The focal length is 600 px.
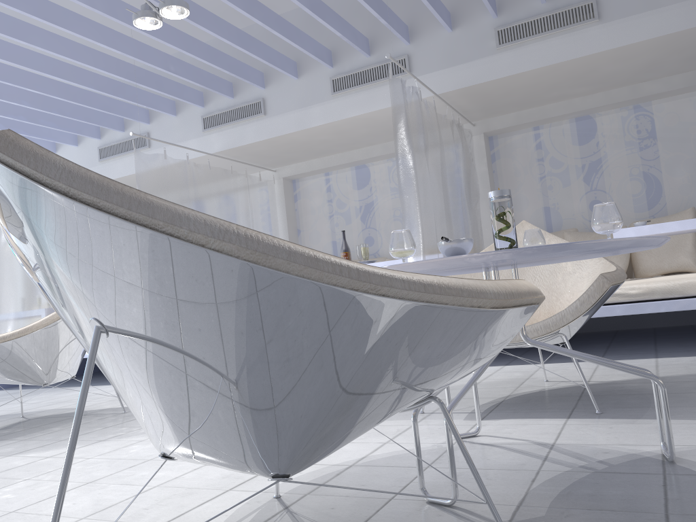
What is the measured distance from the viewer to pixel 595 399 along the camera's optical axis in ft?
6.75

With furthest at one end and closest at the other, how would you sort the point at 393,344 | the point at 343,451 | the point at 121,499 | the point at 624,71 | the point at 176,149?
the point at 176,149 → the point at 624,71 → the point at 343,451 → the point at 121,499 → the point at 393,344

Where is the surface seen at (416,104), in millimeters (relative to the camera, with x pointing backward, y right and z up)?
(-4081, 467, 1061)

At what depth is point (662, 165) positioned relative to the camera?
16.6ft

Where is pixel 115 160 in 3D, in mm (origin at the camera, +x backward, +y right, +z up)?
(-6262, -2418, 1042)

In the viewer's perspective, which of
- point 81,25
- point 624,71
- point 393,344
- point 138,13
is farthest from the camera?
point 624,71

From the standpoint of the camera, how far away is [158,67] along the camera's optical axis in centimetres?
473

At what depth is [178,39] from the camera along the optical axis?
4443 millimetres

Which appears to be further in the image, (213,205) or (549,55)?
(213,205)

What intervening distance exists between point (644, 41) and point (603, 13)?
1.12 ft

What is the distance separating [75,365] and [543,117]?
420cm

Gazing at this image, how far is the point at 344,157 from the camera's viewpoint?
618 centimetres

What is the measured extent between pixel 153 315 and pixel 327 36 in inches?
187

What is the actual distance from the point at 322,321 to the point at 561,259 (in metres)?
0.99

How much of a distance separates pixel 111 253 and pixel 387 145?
535 cm

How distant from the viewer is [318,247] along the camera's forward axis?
653 centimetres

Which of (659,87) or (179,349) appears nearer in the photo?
(179,349)

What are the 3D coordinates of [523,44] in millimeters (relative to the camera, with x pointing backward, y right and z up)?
(-4406, 1284, 1583)

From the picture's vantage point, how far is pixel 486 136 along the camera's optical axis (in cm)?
563

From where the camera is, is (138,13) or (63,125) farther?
(63,125)

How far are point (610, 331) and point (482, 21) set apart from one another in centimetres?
268

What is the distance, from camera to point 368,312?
77 cm

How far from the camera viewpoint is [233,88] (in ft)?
18.3
